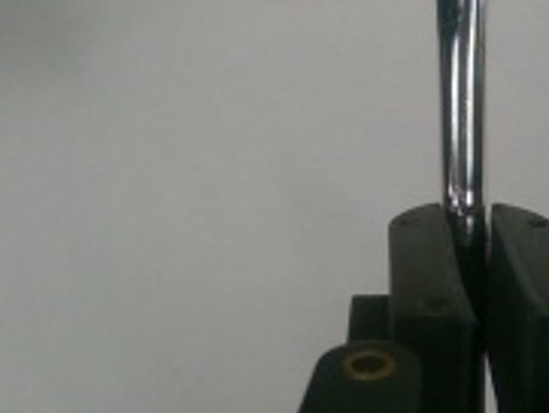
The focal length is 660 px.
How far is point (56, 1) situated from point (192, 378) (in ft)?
0.655

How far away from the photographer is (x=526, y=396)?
2.79 inches

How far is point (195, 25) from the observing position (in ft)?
0.959

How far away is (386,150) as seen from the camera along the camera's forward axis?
0.230m

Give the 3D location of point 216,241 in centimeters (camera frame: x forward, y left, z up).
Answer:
(23.8, 1.9, -1.2)

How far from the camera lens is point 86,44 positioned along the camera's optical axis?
0.310 metres

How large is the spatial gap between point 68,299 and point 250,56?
0.115 m

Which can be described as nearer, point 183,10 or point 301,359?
point 301,359

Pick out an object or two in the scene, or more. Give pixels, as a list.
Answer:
- brush handle [462,98]

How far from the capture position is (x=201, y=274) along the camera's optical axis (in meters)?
0.234

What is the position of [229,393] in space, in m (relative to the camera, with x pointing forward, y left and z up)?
(0.210, 0.013, -0.058)

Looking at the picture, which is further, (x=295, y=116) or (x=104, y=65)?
(x=104, y=65)

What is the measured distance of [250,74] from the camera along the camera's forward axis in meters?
0.269

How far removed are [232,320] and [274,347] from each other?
0.019m

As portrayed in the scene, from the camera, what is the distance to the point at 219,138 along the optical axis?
0.260 meters

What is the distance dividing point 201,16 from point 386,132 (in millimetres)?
106

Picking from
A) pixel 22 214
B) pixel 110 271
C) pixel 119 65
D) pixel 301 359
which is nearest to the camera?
pixel 301 359

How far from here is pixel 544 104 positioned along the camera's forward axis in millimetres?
216
